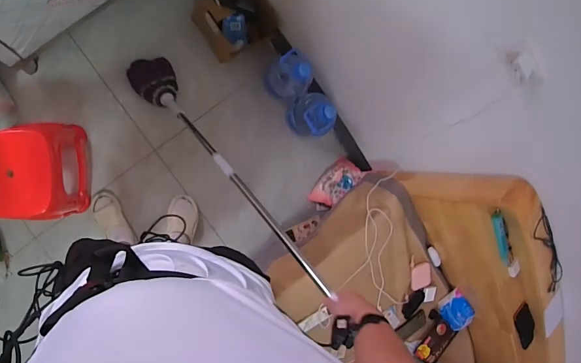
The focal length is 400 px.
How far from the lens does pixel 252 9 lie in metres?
1.290

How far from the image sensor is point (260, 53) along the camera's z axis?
1.430 meters

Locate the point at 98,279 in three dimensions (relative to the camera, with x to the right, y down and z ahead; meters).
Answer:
(-0.218, 0.121, 0.423)

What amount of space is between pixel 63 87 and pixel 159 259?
43.19 inches

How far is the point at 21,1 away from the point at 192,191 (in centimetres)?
85.9

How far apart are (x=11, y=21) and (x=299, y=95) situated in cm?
96.4

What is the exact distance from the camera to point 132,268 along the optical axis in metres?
0.442

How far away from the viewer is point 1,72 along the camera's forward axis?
111.4 cm

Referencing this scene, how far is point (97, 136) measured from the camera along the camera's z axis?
4.226 feet

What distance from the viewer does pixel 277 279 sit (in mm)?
1199

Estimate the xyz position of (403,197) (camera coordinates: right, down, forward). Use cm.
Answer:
(36.0, 5.5, 122.2)

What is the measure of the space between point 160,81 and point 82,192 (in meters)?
0.464

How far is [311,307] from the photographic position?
118.2cm

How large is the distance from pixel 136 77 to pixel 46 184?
529 millimetres

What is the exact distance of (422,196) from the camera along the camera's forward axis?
3.728 feet

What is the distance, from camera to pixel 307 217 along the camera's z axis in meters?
1.567

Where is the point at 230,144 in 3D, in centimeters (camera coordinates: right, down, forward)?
(-22.1, -13.6, 146.1)
